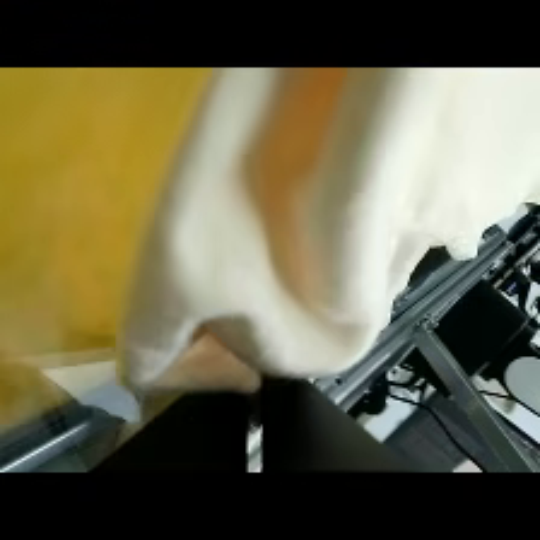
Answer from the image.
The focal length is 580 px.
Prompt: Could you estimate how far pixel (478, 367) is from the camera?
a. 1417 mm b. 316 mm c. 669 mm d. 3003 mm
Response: c.

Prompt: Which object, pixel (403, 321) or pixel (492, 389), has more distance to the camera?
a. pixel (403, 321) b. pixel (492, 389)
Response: b.

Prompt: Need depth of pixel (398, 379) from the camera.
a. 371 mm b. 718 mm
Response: b.

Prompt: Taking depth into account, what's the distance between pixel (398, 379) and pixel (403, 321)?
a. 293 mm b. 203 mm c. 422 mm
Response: b.

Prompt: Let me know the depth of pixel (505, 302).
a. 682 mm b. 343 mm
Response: a.

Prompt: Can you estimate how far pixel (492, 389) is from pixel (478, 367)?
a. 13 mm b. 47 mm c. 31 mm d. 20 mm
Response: b.

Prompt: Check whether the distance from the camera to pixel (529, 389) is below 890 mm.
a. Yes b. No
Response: a.

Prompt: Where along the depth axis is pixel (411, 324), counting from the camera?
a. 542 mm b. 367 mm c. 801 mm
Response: a.

